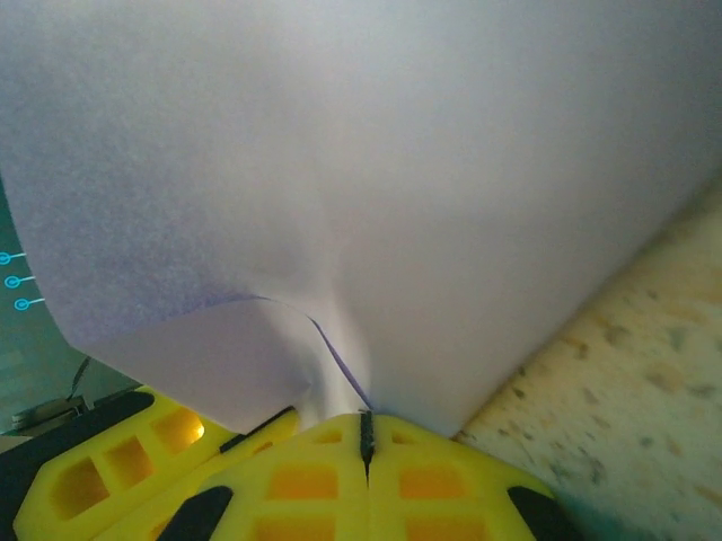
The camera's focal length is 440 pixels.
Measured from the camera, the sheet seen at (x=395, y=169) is 6.1 cm away.
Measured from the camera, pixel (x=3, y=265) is 61.4 cm away.
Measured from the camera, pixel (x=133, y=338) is 7.8 cm away.
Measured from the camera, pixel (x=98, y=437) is 10.1 cm away.
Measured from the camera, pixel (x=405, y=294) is 6.8 cm away.
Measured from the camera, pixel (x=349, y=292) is 8.0 cm away.
